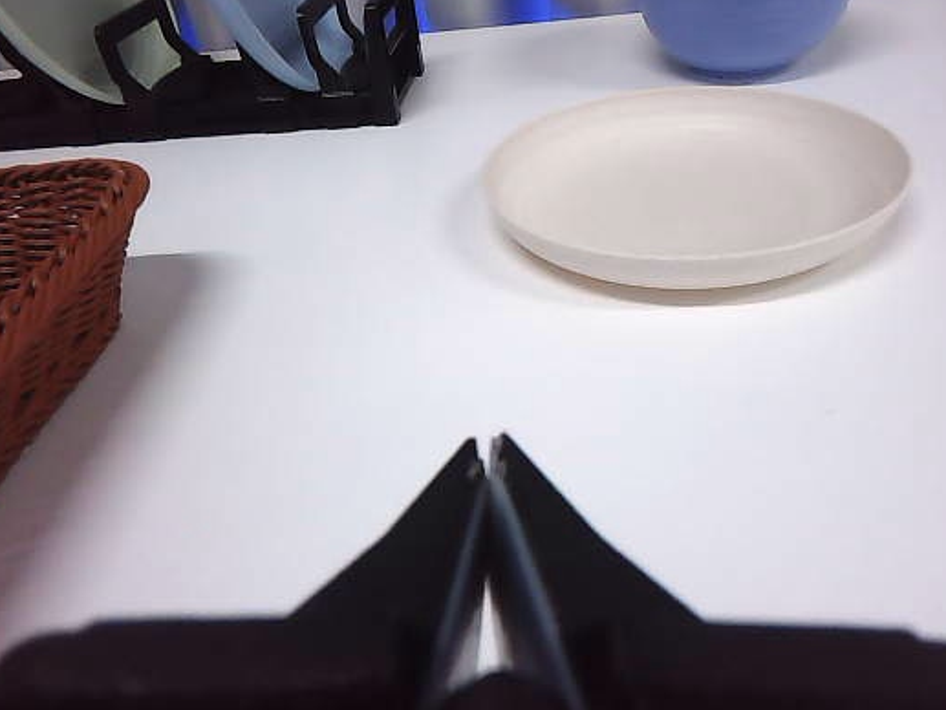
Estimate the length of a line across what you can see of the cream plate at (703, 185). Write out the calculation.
Physical size ≈ 19.3 cm
Opposite edges: (485, 188), (908, 188)
Apparent size = 908 - 485 = 423 px
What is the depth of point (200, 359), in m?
0.357
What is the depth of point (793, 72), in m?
0.577
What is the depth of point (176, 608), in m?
0.250
